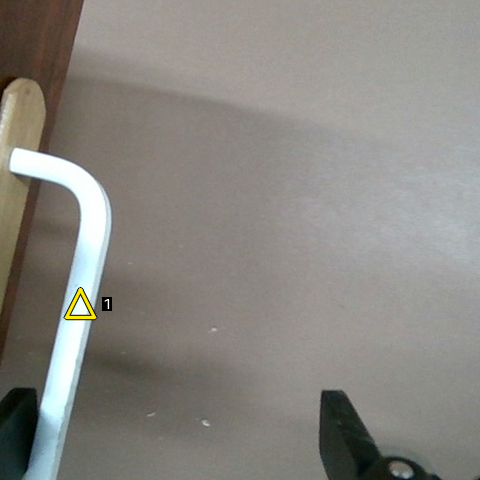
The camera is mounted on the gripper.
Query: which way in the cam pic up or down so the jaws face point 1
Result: up
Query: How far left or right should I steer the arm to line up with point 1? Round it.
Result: left by 3 centimetres
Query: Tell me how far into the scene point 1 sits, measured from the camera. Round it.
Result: about 14 centimetres
